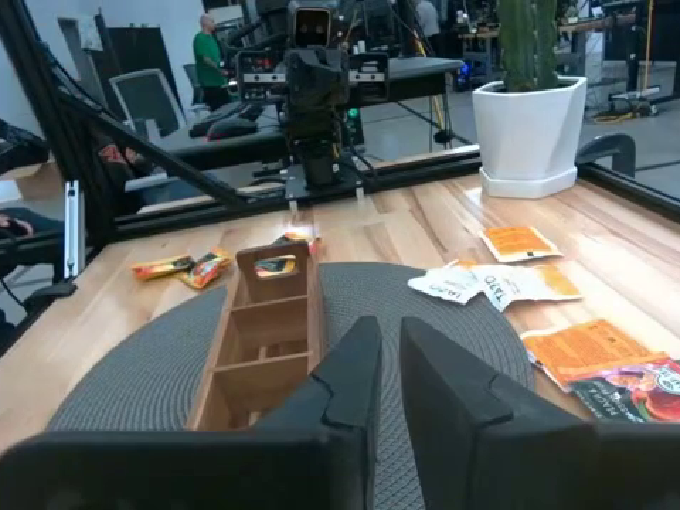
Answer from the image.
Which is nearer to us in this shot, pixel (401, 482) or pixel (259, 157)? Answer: Pixel (401, 482) is closer.
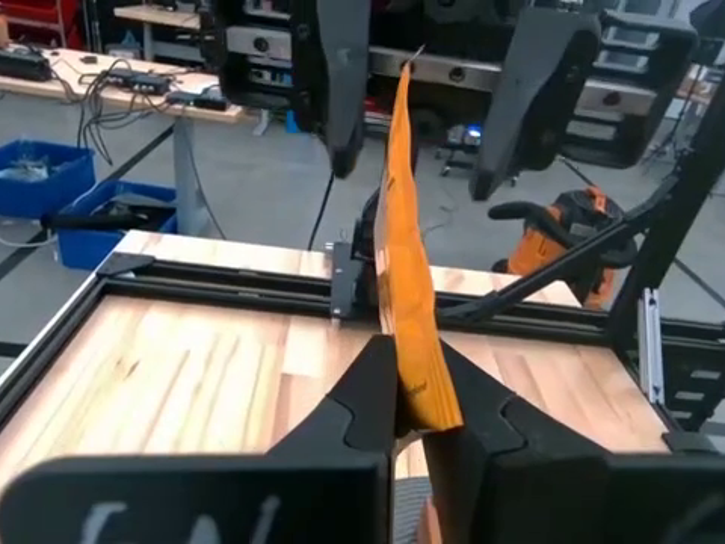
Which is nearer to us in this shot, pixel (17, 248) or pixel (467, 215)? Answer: Pixel (17, 248) is closer.
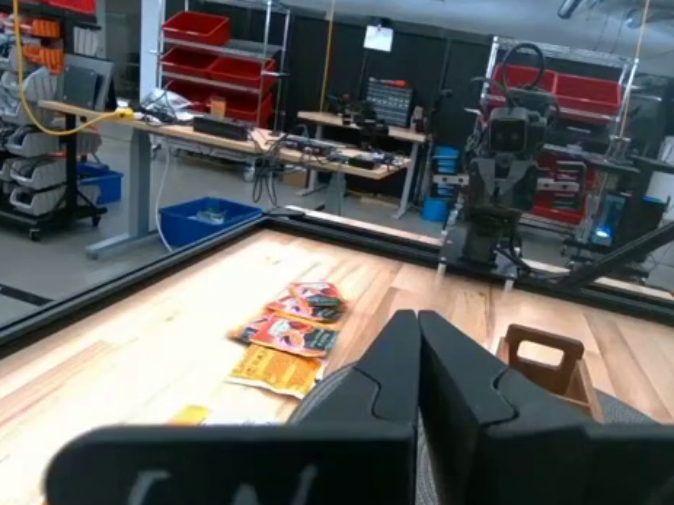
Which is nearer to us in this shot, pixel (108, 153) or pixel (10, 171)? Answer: Pixel (10, 171) is closer.
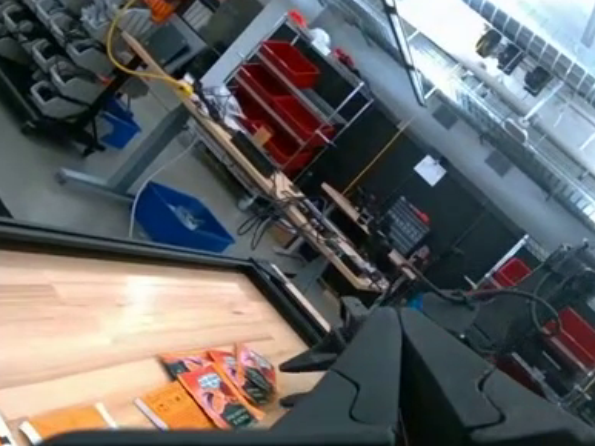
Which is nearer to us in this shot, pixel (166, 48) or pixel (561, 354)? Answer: Pixel (166, 48) is closer.
